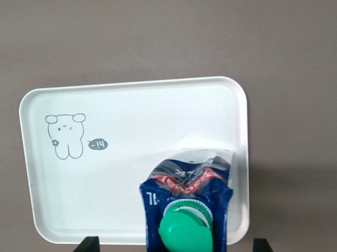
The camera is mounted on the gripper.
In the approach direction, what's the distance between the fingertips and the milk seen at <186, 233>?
It's 6 mm.
